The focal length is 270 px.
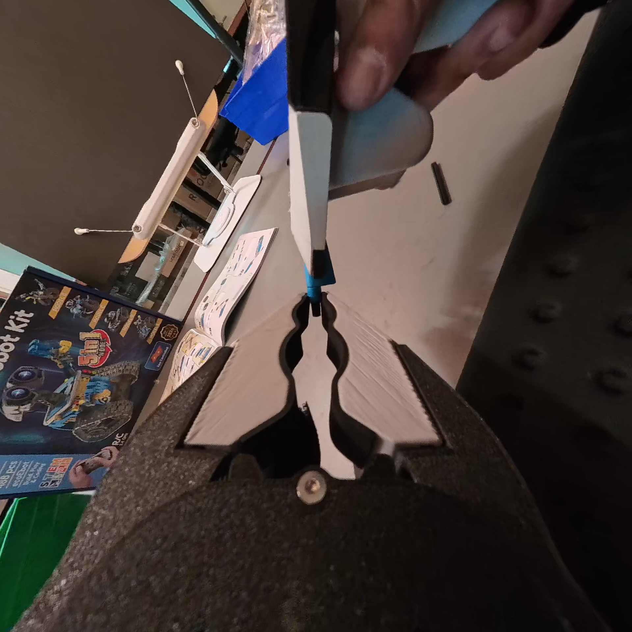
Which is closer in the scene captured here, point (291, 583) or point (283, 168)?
point (291, 583)

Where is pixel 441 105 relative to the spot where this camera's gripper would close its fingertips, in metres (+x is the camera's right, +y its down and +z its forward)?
(0.113, -0.174, 0.085)

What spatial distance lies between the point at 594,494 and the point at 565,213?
113 millimetres

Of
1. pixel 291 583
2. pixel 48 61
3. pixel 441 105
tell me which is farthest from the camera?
pixel 48 61

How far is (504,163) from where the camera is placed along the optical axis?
6.85 inches

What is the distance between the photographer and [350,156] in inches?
4.24

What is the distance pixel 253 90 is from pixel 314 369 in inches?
19.62

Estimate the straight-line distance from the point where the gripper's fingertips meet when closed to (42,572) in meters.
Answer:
0.53

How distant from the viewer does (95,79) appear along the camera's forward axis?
1.280 ft

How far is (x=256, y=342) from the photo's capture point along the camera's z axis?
9.5cm

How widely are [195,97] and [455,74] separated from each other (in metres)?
0.47

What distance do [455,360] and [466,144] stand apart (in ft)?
0.55

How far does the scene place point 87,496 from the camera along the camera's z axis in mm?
481

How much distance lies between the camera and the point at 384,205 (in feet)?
0.79

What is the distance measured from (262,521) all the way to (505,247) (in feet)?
0.58

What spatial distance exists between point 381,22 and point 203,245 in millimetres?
590

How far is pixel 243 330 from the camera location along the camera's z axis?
339 mm

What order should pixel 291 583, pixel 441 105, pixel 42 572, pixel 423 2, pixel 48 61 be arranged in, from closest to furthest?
pixel 291 583, pixel 423 2, pixel 441 105, pixel 42 572, pixel 48 61

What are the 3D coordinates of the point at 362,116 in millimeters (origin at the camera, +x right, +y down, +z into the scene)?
(18, -77, 103)

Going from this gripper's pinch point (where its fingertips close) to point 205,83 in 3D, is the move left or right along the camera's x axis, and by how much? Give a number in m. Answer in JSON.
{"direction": "left", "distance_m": 0.176}

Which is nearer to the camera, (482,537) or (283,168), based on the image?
(482,537)

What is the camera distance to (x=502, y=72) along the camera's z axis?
0.12 metres

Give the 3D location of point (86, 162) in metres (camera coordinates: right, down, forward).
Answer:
(-0.351, -0.235, 0.405)

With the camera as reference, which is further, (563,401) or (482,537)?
(563,401)

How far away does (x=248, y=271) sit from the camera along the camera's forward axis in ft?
1.27

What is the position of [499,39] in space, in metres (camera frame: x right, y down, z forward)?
(0.070, -0.106, 0.102)

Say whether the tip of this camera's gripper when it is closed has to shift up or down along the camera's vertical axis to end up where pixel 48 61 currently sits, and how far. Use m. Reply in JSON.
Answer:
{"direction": "up", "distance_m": 0.347}
